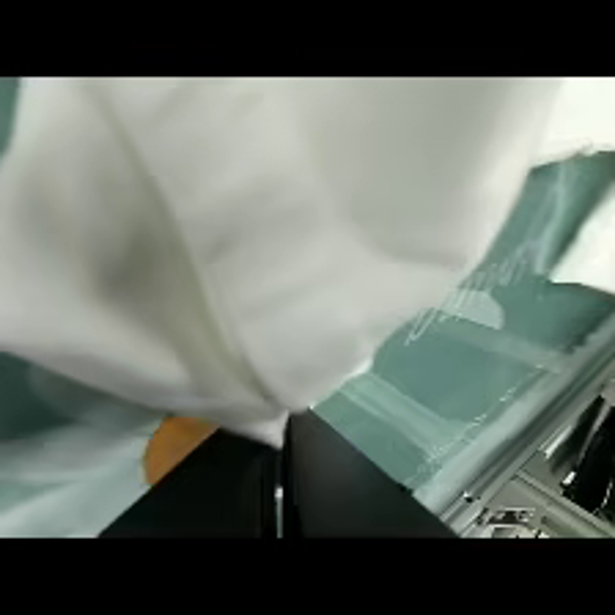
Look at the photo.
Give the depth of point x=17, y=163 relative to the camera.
Its depth is about 103 mm.
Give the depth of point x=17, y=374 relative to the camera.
Its depth is about 119 mm.
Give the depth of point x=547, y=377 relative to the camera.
Its depth is about 435 mm.
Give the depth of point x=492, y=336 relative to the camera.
Its depth is about 312 mm.
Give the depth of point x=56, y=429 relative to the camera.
Its depth is about 132 mm.
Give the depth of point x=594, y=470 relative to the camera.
Its depth is about 593 mm.
